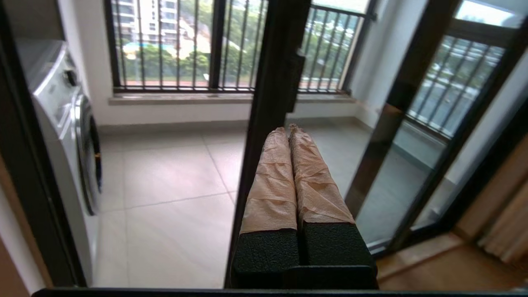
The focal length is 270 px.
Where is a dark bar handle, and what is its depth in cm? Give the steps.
Location: (295, 63)
Opposite edges: (286, 110), (299, 50)
Apparent size = √((299 - 286)² + (110 - 50)²) = 61 px
Actual size ≈ 12.8 cm
Depth = focal length × actual size / apparent size = 270 × 12.8 / 61 = 56.7 cm
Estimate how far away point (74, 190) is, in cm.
82.7
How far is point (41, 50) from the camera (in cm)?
91.7
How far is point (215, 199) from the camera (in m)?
1.675
